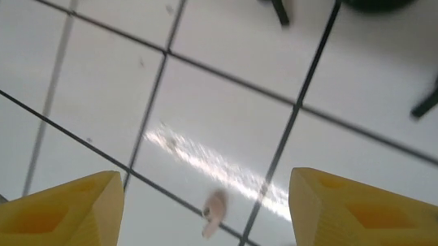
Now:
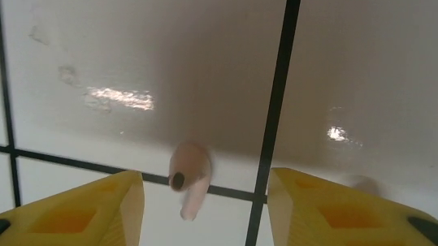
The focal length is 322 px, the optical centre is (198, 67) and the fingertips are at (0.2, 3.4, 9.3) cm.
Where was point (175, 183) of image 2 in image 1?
[205, 212]
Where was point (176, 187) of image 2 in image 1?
[205, 214]
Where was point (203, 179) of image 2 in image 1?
[219, 217]
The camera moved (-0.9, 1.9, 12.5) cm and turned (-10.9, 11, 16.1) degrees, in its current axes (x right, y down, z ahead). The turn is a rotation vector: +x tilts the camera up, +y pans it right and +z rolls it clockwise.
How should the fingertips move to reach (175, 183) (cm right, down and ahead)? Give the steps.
Match in image 1: (205, 212)
Lens distortion: small
Without the rotation = (205, 212) rotated by (10.9, -11, -16.1) degrees = (174, 146)
Shift in y = 146 - 183 = -37 px
Pixels from centre = 146 - 67 = 79 px
Depth = (focal length * move down - pixels from centre * move ahead) / shift = (322 * 1.9 - 79 * 12.5) / (-37) = (611.8 - 987.5) / (-37) = -375.7 / (-37) = 10.2 cm
Right of the camera = (x - centre x) * depth / focal length = (175 - 198) * 10.2 / 322 = -0.7 cm
Down from the camera = (y - centre y) * depth / focal length = (183 - 67) * 10.2 / 322 = 3.7 cm
From the fingertips = (right, down, depth) - fingertips = (-0.7, 3.7, 10.2) - (0.2, 3.4, 9.3) = (-0.9, 0.3, 0.9) cm
Would the fingertips close on that exact spot? maybe
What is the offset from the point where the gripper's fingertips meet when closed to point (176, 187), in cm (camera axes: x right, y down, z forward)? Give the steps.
Match in image 1: (205, 214)
Lens distortion: small
Without the rotation = (205, 214) rotated by (10.9, -11, -16.1) degrees = (175, 147)
Shift in y = 147 - 187 = -40 px
Pixels from centre = 147 - 67 = 80 px
Depth = (focal length * move down - pixels from centre * move ahead) / shift = (322 * 1.9 - 80 * 12.5) / (-40) = (611.8 - 1000) / (-40) = -388.2 / (-40) = 9.7 cm
Right of the camera = (x - centre x) * depth / focal length = (176 - 198) * 9.7 / 322 = -0.7 cm
Down from the camera = (y - centre y) * depth / focal length = (187 - 67) * 9.7 / 322 = 3.6 cm
From the fingertips = (right, down, depth) - fingertips = (-0.7, 3.6, 9.7) - (0.2, 3.4, 9.3) = (-0.9, 0.2, 0.4) cm
Would the fingertips close on that exact spot? yes
